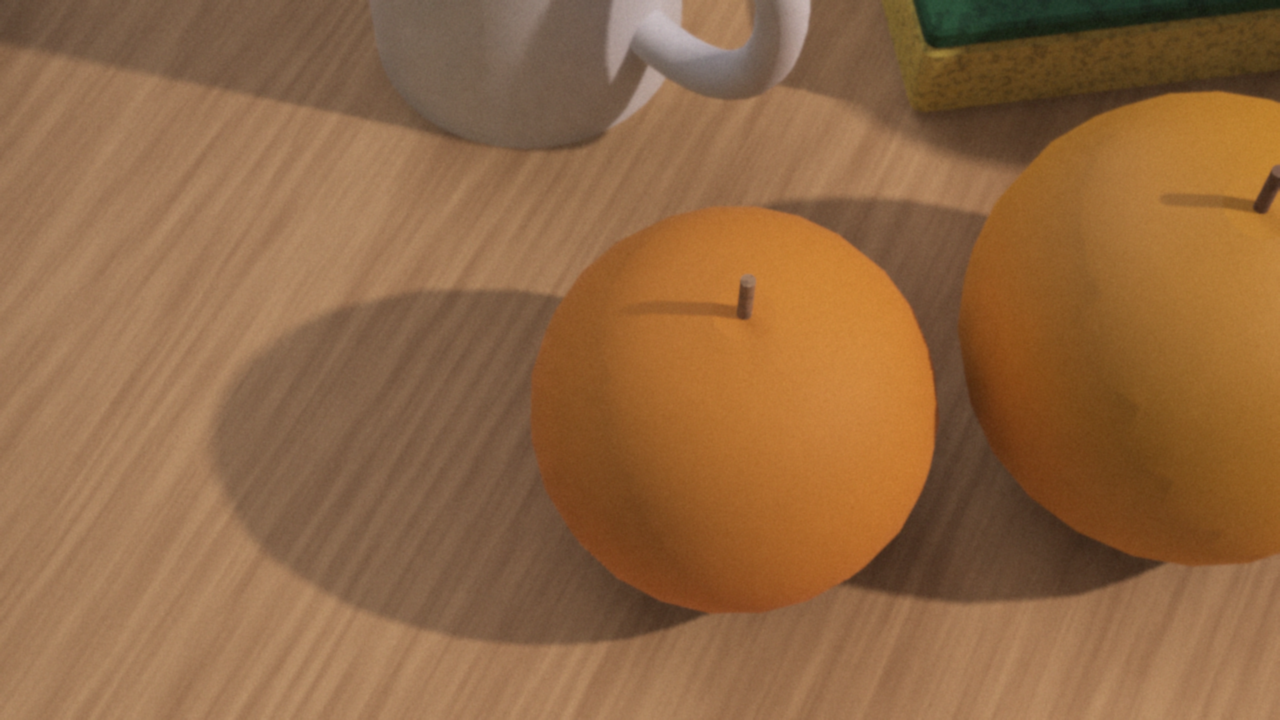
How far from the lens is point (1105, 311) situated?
1.026 feet

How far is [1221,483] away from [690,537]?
0.086 m

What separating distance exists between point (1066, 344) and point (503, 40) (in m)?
0.129

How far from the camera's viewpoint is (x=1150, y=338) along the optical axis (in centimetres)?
30.9

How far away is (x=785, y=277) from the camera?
31.9 cm

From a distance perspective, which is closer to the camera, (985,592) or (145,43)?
(985,592)

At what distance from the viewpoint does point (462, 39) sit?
0.381 metres

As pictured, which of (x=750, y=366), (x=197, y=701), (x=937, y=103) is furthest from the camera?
(x=937, y=103)

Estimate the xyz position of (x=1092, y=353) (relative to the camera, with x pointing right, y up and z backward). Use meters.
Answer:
(0.073, 0.001, -0.314)

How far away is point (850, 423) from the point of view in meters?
0.313

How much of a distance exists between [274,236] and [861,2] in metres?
0.139

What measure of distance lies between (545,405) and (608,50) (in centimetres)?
9.4

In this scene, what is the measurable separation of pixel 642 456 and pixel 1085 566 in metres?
0.101

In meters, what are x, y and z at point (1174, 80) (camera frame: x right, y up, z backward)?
(0.115, 0.060, -0.418)

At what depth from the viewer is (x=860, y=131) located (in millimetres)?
414

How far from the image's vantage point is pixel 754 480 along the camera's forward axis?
1.016 feet

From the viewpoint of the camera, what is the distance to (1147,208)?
1.032 ft

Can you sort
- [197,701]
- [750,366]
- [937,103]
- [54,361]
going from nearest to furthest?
[750,366], [197,701], [54,361], [937,103]

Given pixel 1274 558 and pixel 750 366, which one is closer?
pixel 750 366

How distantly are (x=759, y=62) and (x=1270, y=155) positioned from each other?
0.097 meters

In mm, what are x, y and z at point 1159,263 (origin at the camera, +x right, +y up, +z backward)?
(83, 15, -310)

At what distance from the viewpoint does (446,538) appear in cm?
36.6
